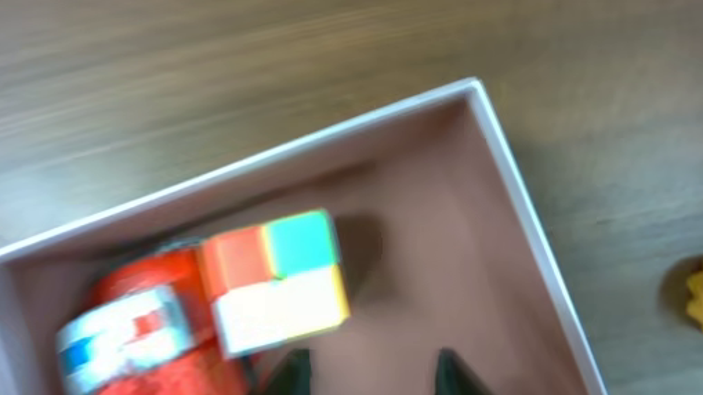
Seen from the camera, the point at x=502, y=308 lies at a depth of 0.230 meters.
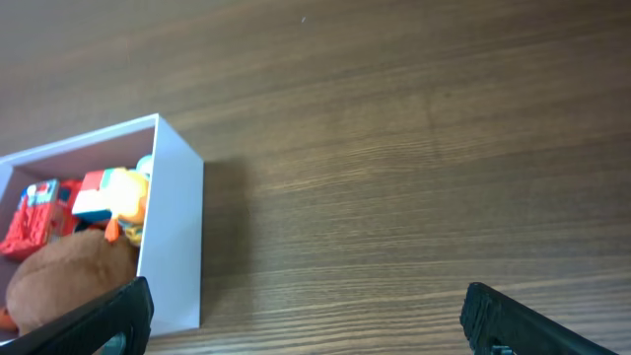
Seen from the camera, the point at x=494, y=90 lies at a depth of 0.350 meters.
